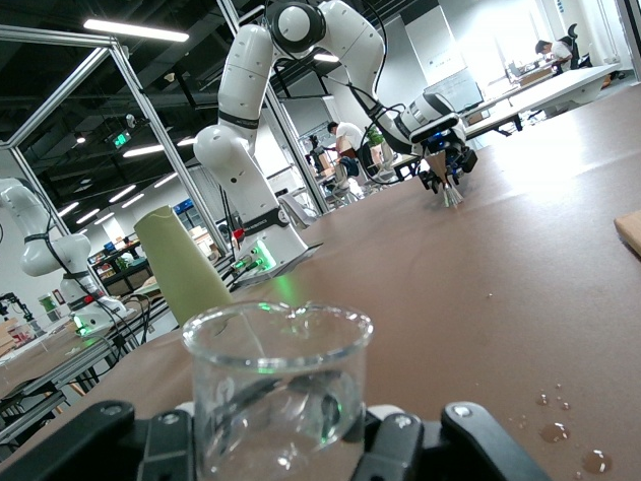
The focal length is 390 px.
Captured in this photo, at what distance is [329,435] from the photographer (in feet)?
0.346

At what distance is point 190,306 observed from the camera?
455mm

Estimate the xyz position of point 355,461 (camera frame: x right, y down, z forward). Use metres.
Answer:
(0.008, 0.053, 0.093)

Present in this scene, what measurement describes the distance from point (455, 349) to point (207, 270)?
0.951 ft

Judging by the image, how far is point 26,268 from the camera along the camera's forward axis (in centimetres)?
145.5

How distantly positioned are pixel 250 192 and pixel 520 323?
76.3cm

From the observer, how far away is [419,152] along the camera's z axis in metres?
0.905

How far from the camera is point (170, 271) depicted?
1.482ft

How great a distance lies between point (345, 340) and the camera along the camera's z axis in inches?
5.91

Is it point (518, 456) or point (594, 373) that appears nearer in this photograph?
point (518, 456)

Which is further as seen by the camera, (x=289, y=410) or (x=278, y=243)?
(x=278, y=243)

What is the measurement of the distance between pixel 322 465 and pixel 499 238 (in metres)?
0.523

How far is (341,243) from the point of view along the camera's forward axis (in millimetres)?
1009

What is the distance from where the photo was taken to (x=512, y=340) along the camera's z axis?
328mm

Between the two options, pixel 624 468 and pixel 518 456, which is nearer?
pixel 518 456

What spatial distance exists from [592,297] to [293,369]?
32.2cm

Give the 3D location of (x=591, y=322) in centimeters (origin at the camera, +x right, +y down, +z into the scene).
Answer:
(21.2, 6.4, 30.3)

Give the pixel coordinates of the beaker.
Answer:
[275,382]
